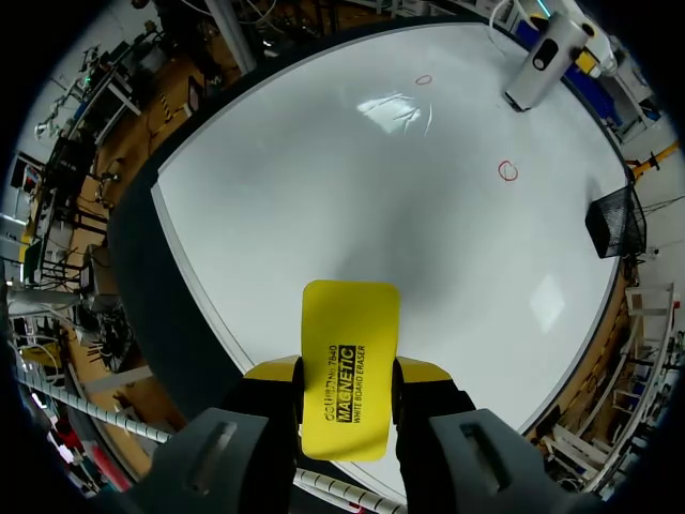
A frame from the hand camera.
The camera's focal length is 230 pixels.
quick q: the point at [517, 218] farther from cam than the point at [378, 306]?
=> Yes
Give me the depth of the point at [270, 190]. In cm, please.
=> 20 cm
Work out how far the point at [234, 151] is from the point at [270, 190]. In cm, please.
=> 8 cm
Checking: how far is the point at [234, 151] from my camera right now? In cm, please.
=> 21 cm
